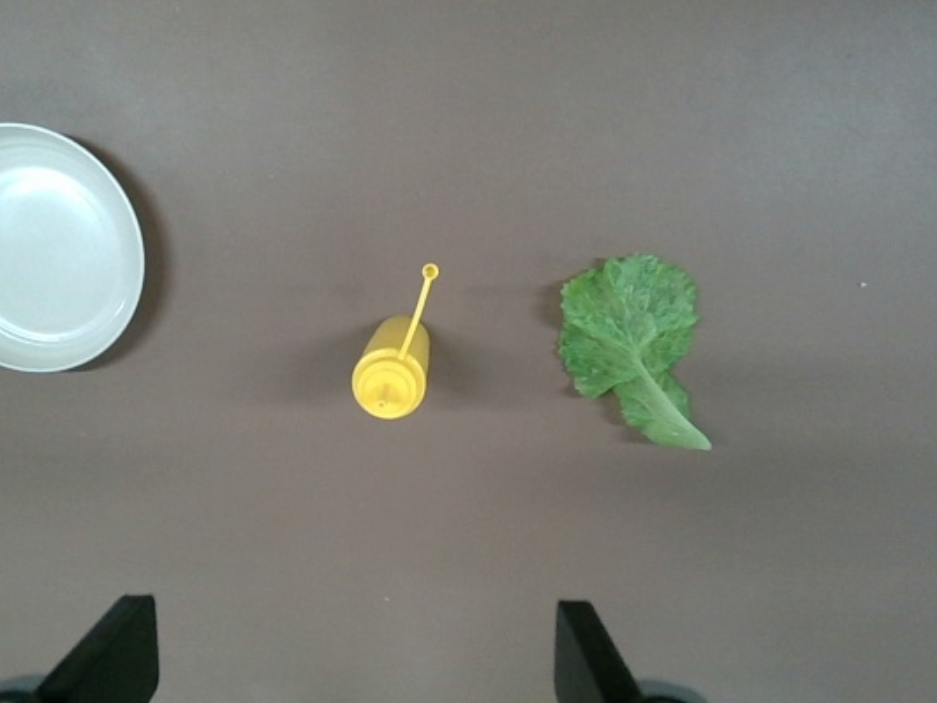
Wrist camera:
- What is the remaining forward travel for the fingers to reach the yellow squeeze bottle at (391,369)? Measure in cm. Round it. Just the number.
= 27
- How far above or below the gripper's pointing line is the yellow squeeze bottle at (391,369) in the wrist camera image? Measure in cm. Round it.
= up 3
